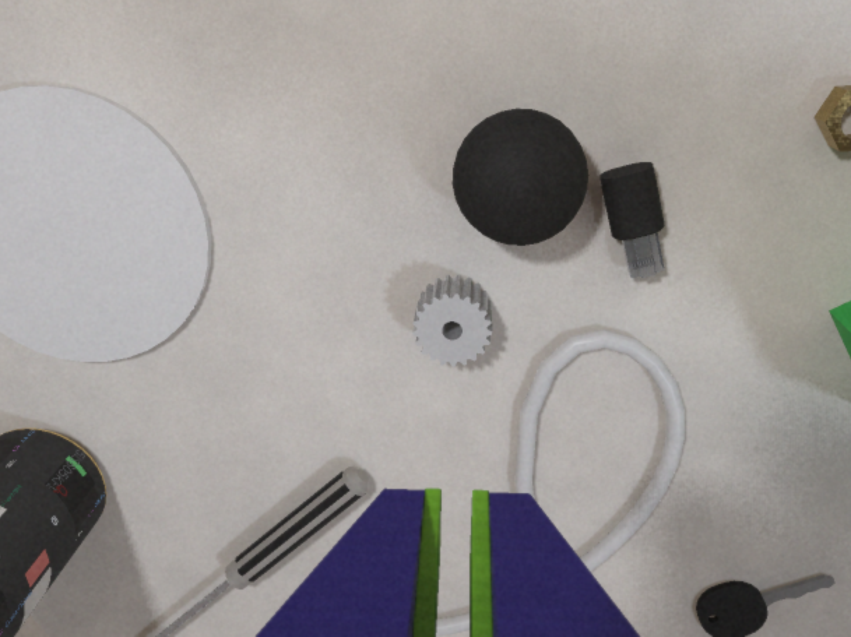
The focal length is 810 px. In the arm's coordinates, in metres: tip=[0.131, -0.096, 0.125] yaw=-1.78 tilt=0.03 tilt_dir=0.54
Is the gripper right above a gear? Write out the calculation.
Gear: at (457, 308)
Going straight down, the gripper lands at: (476, 197)
Error right in the picture ≈ -0.006 m
Error up in the picture ≈ -0.044 m
Picture right, in the arm's axes = (cos(yaw), sin(yaw)) = (cos(-1.78), sin(-1.78)) = (-0.208, -0.978)
Picture up, in the arm's axes = (-sin(yaw), cos(yaw)) = (0.978, -0.208)
Move = error right * picture right + error up * picture up = -0.006 * (-0.208, -0.978) + (-0.044) * (0.978, -0.208) = (-0.042, 0.015) m
New position = tip + move = (0.131, -0.096) + (-0.042, 0.015) = (0.089, -0.081) m
Distance to move = sqrt((-0.042)^2 + 0.015^2) = 0.045 m
Lined up (within 0.02 m)? 0.045 >= 0.02, so no
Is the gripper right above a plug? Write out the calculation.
Plug: at (635, 215)
Going straight down, the gripper lands at: (476, 197)
Error right in the picture ≈ 0.053 m
Error up in the picture ≈ -0.011 m
Picture right, in the arm's axes = (cos(yaw), sin(yaw)) = (cos(-1.78), sin(-1.78)) = (-0.208, -0.978)
Picture up, in the arm's axes = (-sin(yaw), cos(yaw)) = (0.978, -0.208)
Move = error right * picture right + error up * picture up = 0.053 * (-0.208, -0.978) + (-0.011) * (0.978, -0.208) = (-0.022, -0.050) m
New position = tip + move = (0.131, -0.096) + (-0.022, -0.050) = (0.109, -0.146) m
Distance to move = sqrt((-0.022)^2 + (-0.050)^2) = 0.055 m
Lined up (within 0.02 m)? 0.055 >= 0.02, so no
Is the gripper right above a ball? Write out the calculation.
Ball: at (520, 176)
Going straight down, the gripper lands at: (476, 197)
Error right in the picture ≈ 0.013 m
Error up in the picture ≈ 0.008 m
Picture right, in the arm's axes = (cos(yaw), sin(yaw)) = (cos(-1.78), sin(-1.78)) = (-0.208, -0.978)
Picture up, in the arm's axes = (-sin(yaw), cos(yaw)) = (0.978, -0.208)
Move = error right * picture right + error up * picture up = 0.013 * (-0.208, -0.978) + 0.008 * (0.978, -0.208) = (0.005, -0.014) m
New position = tip + move = (0.131, -0.096) + (0.005, -0.014) = (0.136, -0.110) m
Distance to move = sqrt(0.005^2 + (-0.014)^2) = 0.015 m
Lined up (within 0.02 m)? 0.015 < 0.02, so yes
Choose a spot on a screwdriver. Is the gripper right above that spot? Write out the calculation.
Screwdriver: at (285, 537)
Going straight down, the gripper lands at: (476, 197)
Error right in the picture ≈ -0.073 m
Error up in the picture ≈ -0.148 m
Picture right, in the arm's axes = (cos(yaw), sin(yaw)) = (cos(-1.78), sin(-1.78)) = (-0.208, -0.978)
Picture up, in the arm's axes = (-sin(yaw), cos(yaw)) = (0.978, -0.208)
Move = error right * picture right + error up * picture up = -0.073 * (-0.208, -0.978) + (-0.148) * (0.978, -0.208) = (-0.130, 0.102) m
New position = tip + move = (0.131, -0.096) + (-0.130, 0.102) = (0.001, 0.006) m
Distance to move = sqrt((-0.130)^2 + 0.102^2) = 0.165 m
Lined up (within 0.02 m)? 0.165 >= 0.02, so no
